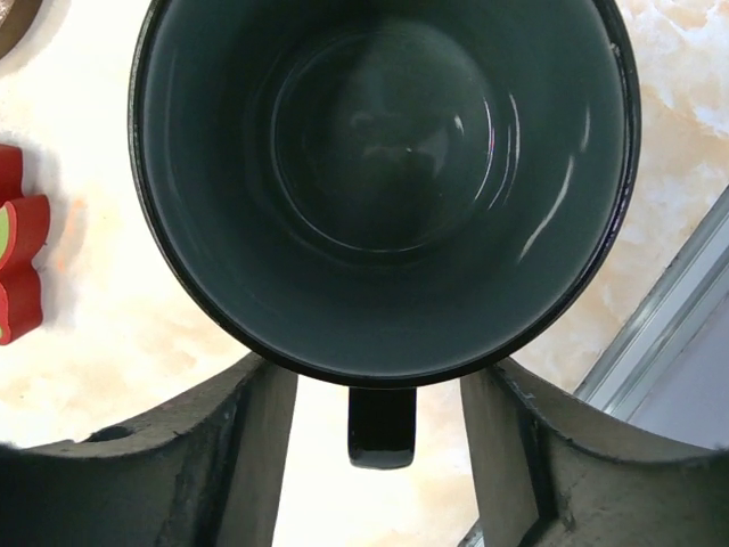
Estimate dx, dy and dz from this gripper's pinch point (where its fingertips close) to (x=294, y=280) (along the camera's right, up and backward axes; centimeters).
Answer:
(-2.1, 2.0, 2.6)

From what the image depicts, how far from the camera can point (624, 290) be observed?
192 millimetres

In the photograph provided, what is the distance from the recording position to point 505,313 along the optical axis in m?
0.102

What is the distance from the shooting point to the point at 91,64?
0.571 ft

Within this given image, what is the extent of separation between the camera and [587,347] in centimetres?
19.9

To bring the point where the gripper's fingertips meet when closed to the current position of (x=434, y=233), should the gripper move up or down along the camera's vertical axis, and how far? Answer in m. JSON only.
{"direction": "up", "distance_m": 0.034}

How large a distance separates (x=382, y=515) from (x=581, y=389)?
0.350 feet

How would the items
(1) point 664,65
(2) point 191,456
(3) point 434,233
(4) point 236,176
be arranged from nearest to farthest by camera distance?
(2) point 191,456, (4) point 236,176, (3) point 434,233, (1) point 664,65

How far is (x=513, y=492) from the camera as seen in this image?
9.0cm

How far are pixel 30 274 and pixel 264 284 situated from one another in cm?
13.1

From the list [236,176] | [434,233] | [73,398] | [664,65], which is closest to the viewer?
[236,176]

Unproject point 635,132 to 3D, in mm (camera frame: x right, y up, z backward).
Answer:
(51, 26, -89)

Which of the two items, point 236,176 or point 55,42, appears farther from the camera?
point 55,42

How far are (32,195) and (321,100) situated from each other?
12.0cm

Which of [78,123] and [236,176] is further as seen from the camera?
[78,123]

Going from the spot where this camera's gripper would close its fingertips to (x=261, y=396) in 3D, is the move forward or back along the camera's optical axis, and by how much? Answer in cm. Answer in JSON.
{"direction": "back", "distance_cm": 4.1}

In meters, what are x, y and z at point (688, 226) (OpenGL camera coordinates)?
(0.127, 0.018, -0.184)

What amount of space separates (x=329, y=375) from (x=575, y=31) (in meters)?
0.082

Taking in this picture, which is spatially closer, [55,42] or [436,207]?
[436,207]

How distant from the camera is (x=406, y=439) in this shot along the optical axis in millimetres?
113

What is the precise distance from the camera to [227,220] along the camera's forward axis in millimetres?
114

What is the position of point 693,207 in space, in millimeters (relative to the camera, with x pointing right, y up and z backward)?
(127, 25, -182)

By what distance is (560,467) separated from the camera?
0.218ft

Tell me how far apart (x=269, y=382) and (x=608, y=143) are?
0.292 ft

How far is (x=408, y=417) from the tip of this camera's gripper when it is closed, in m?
0.038

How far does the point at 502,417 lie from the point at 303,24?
108 millimetres

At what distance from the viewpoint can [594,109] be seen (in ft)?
0.311
